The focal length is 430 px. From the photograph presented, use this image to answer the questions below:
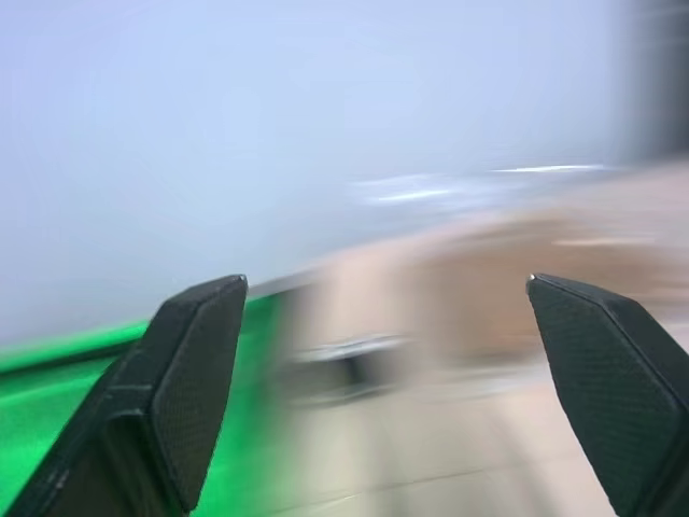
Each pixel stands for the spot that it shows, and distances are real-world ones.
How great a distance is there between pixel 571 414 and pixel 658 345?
1.01 inches

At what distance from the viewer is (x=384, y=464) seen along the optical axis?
0.277 meters

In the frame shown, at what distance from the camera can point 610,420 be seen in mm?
71

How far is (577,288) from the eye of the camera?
0.084 meters

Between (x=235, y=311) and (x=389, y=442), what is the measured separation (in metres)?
0.237

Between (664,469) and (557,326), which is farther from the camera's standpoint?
(557,326)

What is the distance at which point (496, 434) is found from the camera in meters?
0.271

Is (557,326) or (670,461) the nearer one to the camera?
(670,461)

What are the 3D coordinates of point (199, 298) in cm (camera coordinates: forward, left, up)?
(7.6, 2.6, -0.7)

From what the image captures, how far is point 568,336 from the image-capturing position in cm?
8.4

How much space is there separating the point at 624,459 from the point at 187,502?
70 millimetres

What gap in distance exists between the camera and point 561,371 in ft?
0.286

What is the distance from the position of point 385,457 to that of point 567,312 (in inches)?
9.13

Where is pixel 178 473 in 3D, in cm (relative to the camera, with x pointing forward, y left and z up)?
(6.3, 2.5, -3.2)

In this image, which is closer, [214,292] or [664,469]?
[664,469]

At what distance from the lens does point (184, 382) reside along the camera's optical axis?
65 mm

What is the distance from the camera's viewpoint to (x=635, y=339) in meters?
0.067

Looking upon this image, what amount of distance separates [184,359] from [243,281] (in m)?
0.035

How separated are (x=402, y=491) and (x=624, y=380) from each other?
0.746ft

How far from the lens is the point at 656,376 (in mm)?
61

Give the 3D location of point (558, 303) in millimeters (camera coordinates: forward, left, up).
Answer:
(88, -44, -9)
